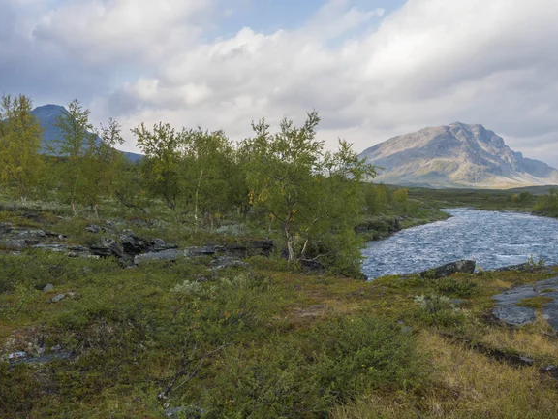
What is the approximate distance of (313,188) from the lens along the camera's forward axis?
21.7 metres

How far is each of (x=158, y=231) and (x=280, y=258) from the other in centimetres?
1184

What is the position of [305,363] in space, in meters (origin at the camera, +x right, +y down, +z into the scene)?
(0.59, 3.39, 7.06)

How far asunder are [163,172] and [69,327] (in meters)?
27.1

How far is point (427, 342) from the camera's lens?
8343mm

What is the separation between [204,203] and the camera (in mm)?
34206

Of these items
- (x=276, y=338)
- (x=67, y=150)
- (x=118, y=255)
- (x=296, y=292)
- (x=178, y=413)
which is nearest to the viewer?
(x=178, y=413)

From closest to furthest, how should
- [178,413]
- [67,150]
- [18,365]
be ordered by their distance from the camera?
[178,413] → [18,365] → [67,150]

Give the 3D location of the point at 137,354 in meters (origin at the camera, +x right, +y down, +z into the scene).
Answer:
(-3.38, 3.45, 7.64)

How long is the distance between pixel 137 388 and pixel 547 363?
28.9 feet

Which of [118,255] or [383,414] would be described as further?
[118,255]

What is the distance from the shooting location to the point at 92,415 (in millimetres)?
5367

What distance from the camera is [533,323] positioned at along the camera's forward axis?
1032 centimetres

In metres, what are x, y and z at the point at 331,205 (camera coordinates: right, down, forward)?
(3.59, -0.29, 21.73)

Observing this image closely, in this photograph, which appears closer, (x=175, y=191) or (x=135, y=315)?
(x=135, y=315)

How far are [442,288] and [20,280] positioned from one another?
723 inches

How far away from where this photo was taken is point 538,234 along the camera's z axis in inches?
2142

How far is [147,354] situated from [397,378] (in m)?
5.69

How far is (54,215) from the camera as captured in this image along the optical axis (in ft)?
90.6

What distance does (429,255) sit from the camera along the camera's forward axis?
37.7 m

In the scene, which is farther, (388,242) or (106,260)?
(388,242)

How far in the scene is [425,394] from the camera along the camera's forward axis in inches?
226

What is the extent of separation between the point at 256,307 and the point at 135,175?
30379 mm
